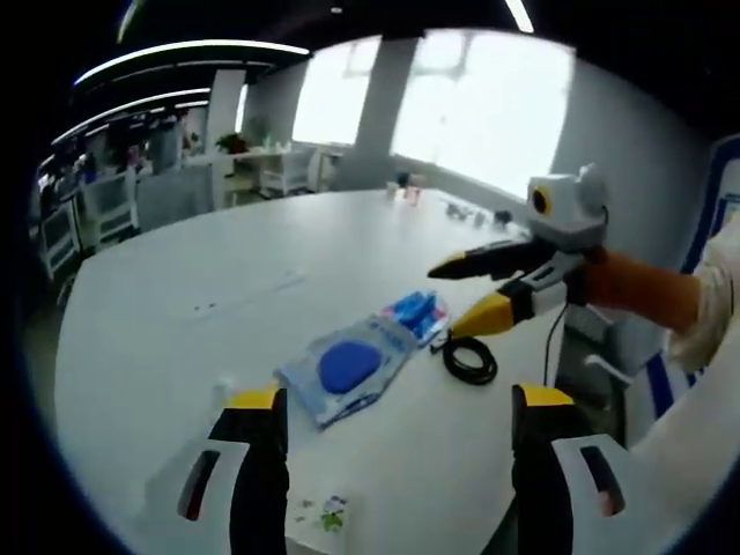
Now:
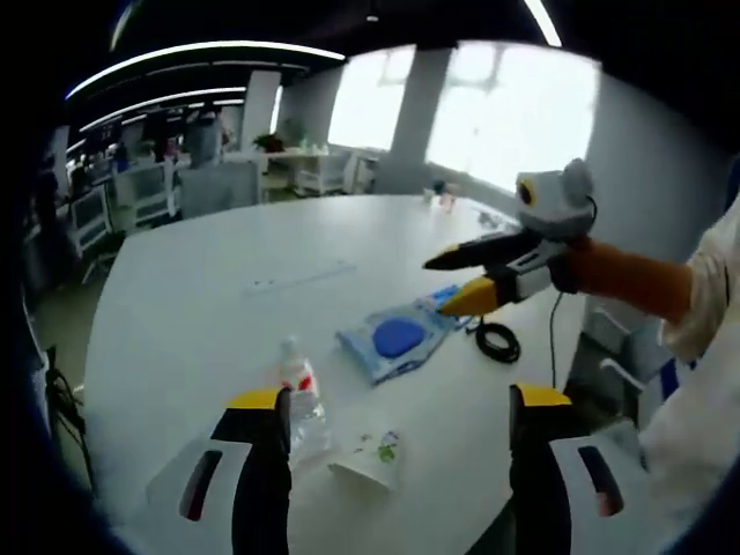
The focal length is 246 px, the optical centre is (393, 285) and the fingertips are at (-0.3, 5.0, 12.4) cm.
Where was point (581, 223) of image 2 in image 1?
[597, 234]
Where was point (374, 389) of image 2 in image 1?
[318, 437]
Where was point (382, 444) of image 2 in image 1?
[325, 512]
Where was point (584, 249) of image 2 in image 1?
[601, 260]
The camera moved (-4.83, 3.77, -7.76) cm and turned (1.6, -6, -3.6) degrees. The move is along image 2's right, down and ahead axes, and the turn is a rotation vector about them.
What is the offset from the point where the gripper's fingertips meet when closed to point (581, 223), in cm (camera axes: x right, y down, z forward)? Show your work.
In image 1: (597, 234)
Lens distortion: too large to triangulate
Estimated depth ≈ 17.4 cm
Right of the camera ≈ 17.4 cm
Down from the camera ≈ -5.7 cm
Offset = (right, down, depth) − fingertips = (17.4, -5.7, 17.4) − (-0.3, 5.0, 12.4) = (17.7, -10.7, 5.0) cm
Is that point where the fingertips would close? no
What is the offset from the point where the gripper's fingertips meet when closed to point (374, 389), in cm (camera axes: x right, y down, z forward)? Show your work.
In image 1: (318, 437)
Lens distortion: too large to triangulate
Estimated depth ≈ 34.9 cm
Right of the camera ≈ -3.0 cm
Down from the camera ≈ 15.7 cm
Offset = (right, down, depth) − fingertips = (-3.0, 15.7, 34.9) − (-0.3, 5.0, 12.4) = (-2.7, 10.7, 22.5) cm
Is that point where the fingertips would close? no
